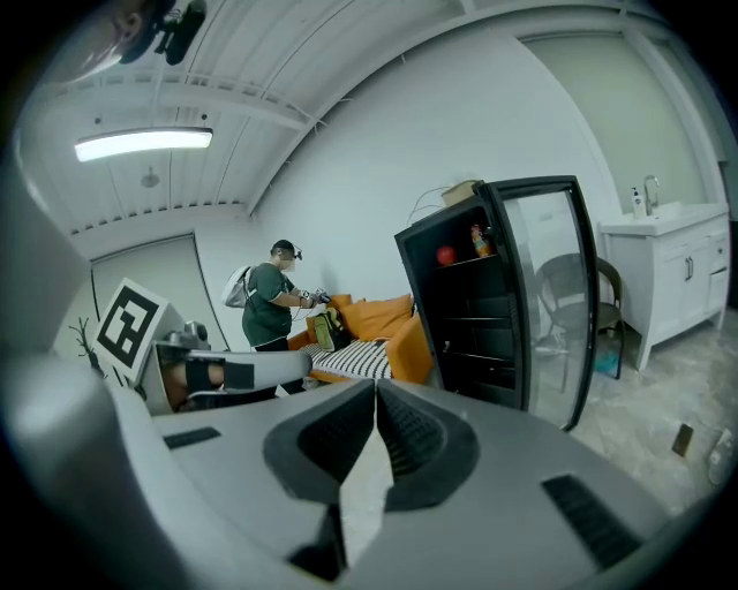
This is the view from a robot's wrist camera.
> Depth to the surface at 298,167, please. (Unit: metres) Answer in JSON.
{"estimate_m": 1.78}
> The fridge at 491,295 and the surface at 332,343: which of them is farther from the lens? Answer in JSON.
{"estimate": "surface at 332,343"}
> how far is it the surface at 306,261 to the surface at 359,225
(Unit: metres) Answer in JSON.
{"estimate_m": 0.94}
